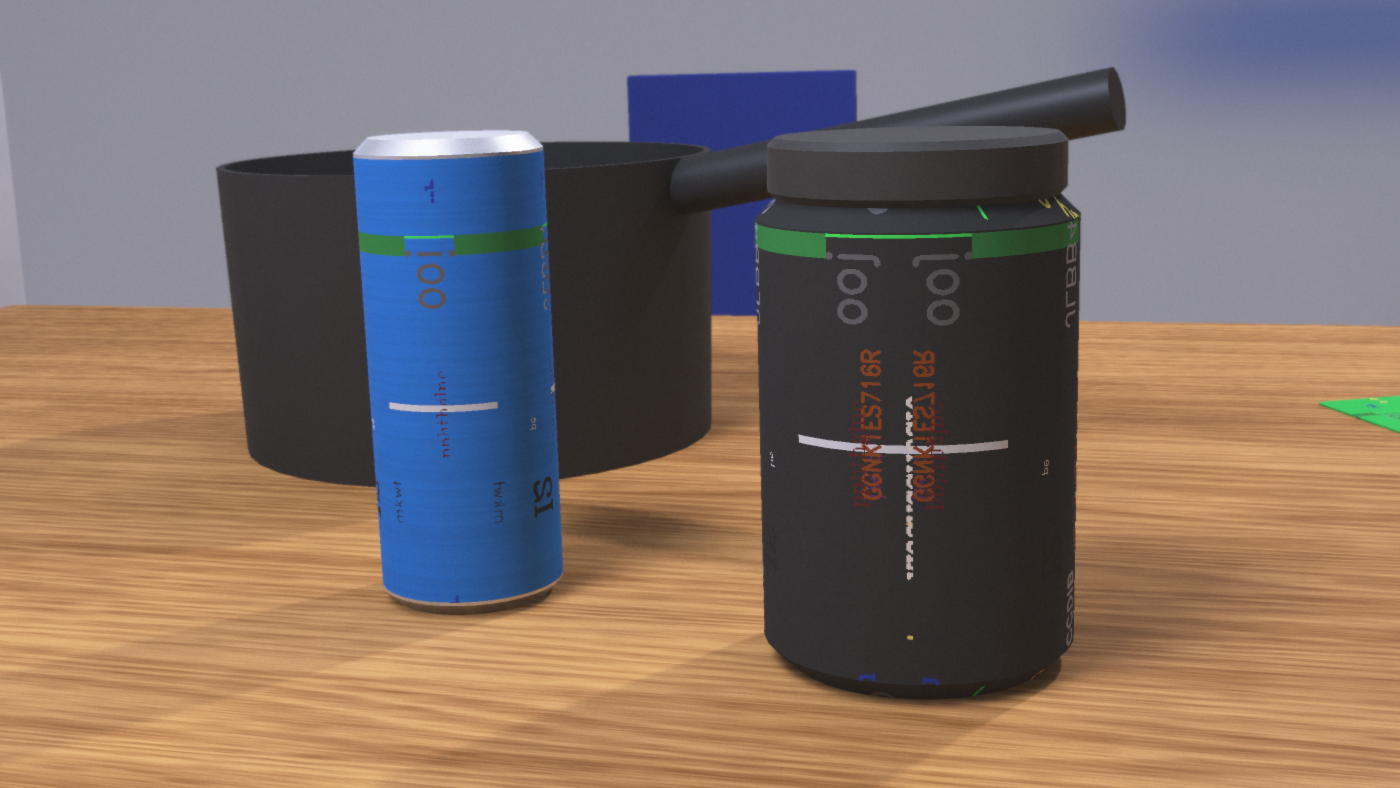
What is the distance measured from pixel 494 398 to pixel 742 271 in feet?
10.695

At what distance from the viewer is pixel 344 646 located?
45.6 cm

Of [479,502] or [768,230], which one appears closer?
[768,230]

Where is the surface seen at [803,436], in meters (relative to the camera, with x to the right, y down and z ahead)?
(0.025, 0.010, 0.402)

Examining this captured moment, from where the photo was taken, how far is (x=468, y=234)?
454 mm

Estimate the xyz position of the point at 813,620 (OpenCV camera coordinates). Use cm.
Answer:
(2.8, 5.5, 41.0)

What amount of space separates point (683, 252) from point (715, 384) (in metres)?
0.151

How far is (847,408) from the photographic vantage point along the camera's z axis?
15.44 inches

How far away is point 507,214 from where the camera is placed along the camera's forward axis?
18.06 inches

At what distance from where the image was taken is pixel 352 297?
60.8cm

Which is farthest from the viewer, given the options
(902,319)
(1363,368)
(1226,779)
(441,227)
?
(1363,368)

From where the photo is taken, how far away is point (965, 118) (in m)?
0.584

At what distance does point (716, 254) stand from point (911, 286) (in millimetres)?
3349

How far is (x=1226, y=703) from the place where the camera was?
40.0 cm

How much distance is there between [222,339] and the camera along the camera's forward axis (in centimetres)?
96.6

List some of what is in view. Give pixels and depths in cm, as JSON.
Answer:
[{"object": "can", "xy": [460, 367], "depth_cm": 46.0}]

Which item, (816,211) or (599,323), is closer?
(816,211)
